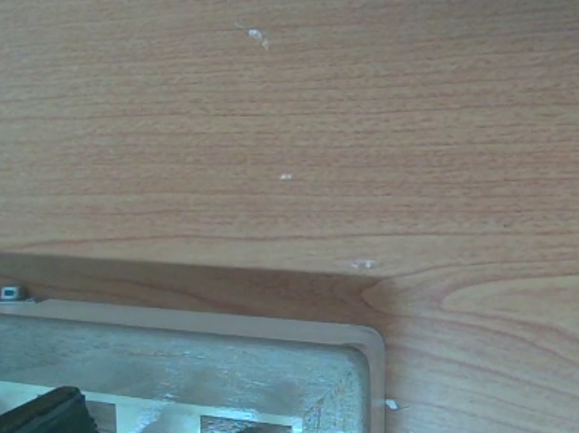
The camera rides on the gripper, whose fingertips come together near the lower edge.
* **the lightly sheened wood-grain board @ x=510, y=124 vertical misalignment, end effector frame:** up: 2.5 cm
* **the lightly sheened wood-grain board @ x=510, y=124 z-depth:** 17.3 cm
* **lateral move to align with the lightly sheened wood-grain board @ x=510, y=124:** right: 4.0 cm
